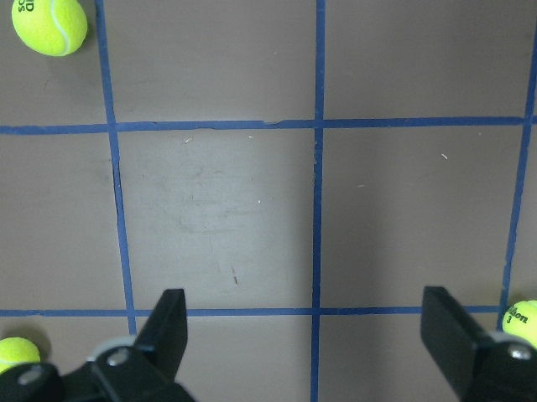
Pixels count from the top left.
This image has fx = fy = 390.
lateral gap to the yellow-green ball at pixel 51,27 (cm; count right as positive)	-23.4
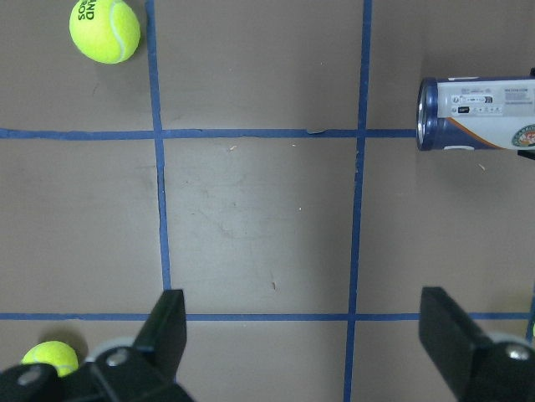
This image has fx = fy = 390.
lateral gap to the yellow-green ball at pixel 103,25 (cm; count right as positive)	-18.4
